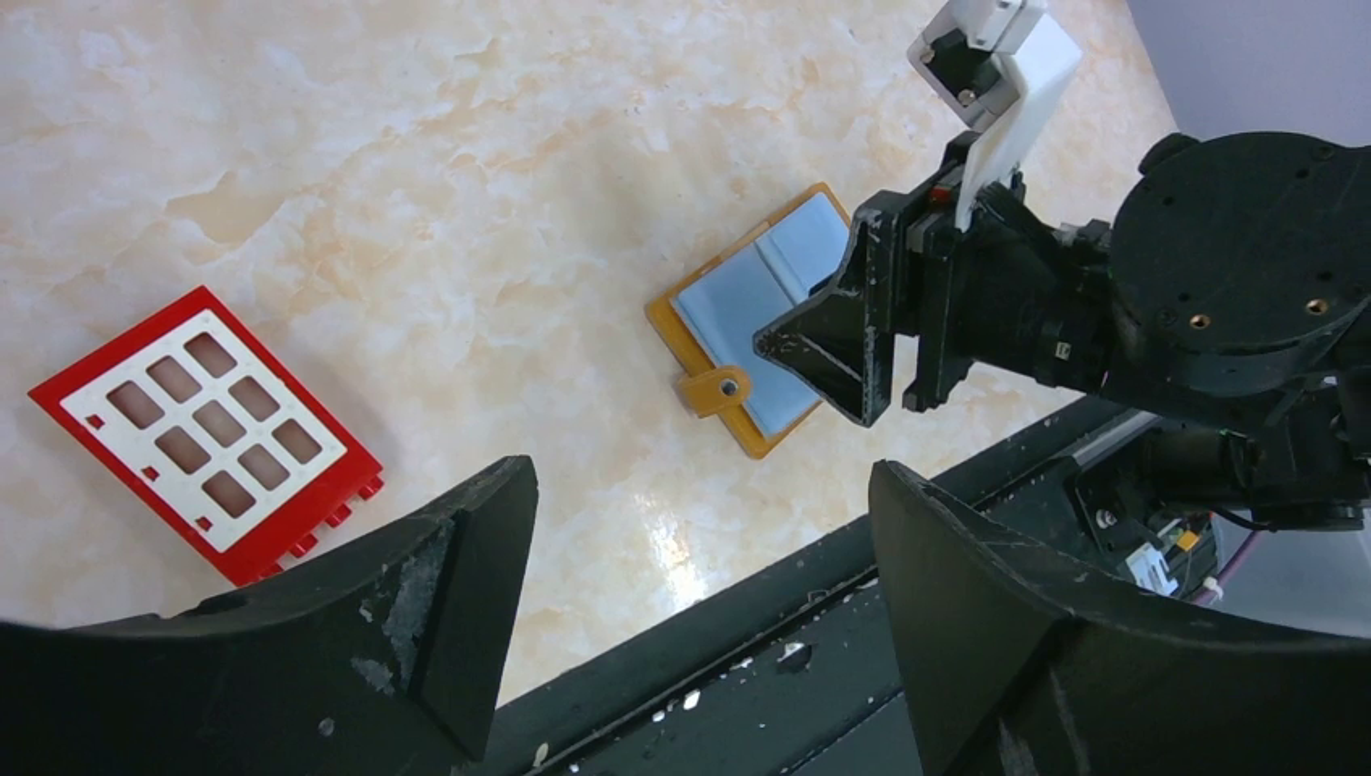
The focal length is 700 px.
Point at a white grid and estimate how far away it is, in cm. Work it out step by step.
Position in the image: (126, 440)
Edge pixels: (134, 356), (280, 505)
Apparent span = √((280 − 134)² + (505 − 356)²) = 209 px
Actual span ≈ 7.2 cm
Distance = focal length × actual span / apparent span = 700 × 7.2 / 209 = 24.1 cm
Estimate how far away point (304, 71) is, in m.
0.320
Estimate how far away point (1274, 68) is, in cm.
62.6
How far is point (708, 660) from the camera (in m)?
0.355
